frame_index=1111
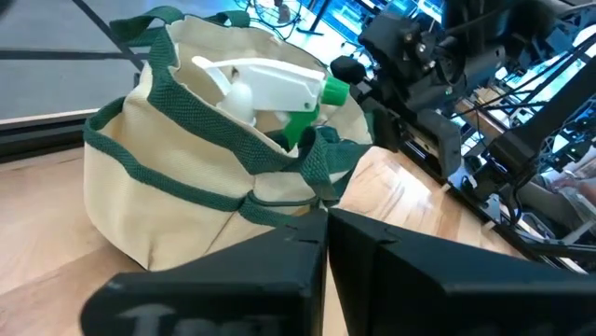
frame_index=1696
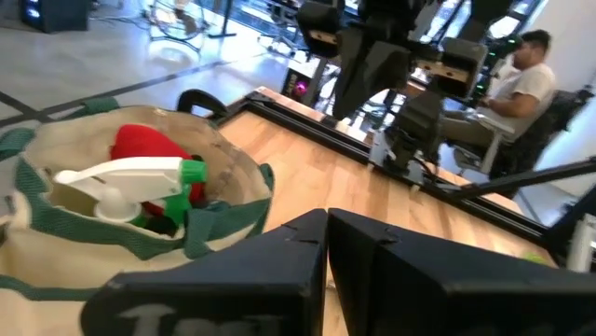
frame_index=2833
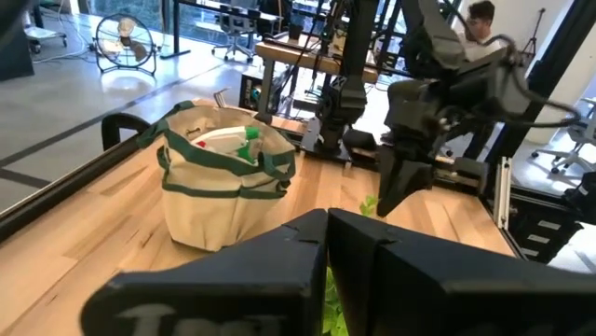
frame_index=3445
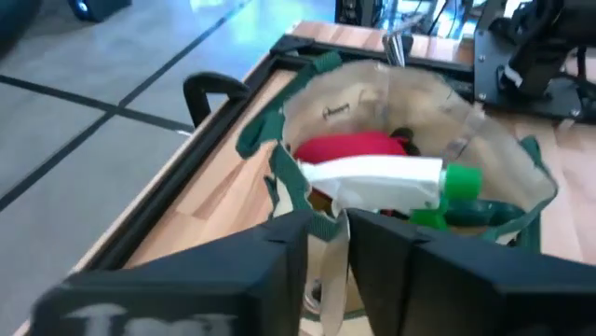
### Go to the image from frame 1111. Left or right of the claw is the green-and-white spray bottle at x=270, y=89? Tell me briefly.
Left, that's it.

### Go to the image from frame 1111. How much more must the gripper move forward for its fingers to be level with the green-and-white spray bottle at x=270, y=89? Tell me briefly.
Approx. 8.7cm.

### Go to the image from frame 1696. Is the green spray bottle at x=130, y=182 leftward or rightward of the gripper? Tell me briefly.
Left.

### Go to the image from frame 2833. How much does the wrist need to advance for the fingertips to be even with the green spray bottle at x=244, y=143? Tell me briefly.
Roughly 25.2cm.

